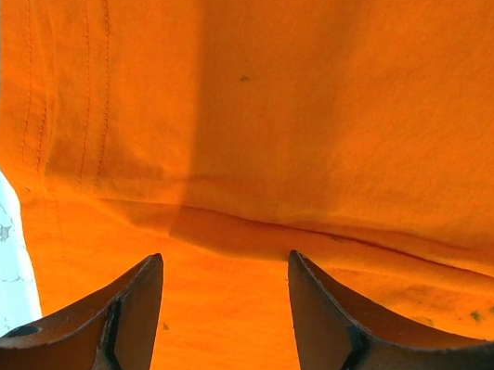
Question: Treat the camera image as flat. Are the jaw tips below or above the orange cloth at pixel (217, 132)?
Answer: Below

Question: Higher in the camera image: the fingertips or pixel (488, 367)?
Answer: The fingertips

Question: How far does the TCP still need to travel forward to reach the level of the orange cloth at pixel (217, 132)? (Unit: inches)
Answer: 1.5

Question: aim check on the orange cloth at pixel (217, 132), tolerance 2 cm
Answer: No

